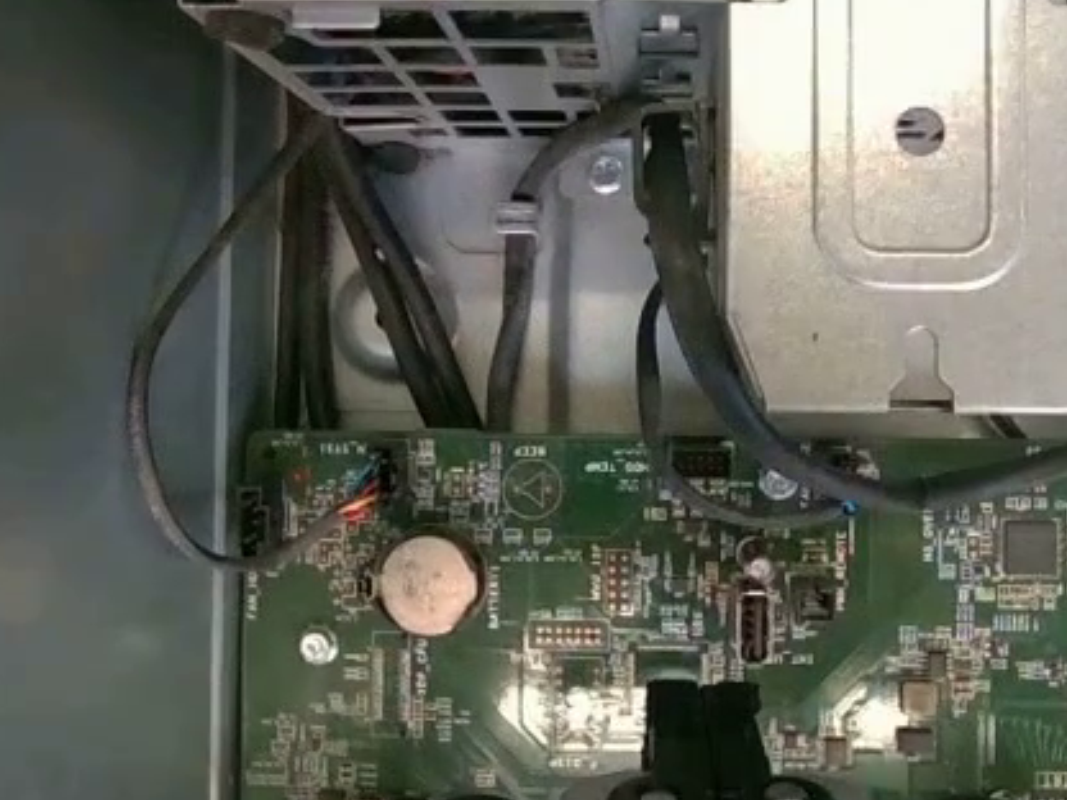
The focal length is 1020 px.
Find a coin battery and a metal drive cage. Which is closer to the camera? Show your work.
Coin battery: pixel (432, 585), depth ≈ 20.3 cm
Metal drive cage: pixel (911, 85), depth ≈ 12.9 cm
Depths: 12.9 < 20.3
Closer to the camera: metal drive cage
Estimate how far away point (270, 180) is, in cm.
19.3
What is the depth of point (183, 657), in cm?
19.1
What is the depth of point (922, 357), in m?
0.13
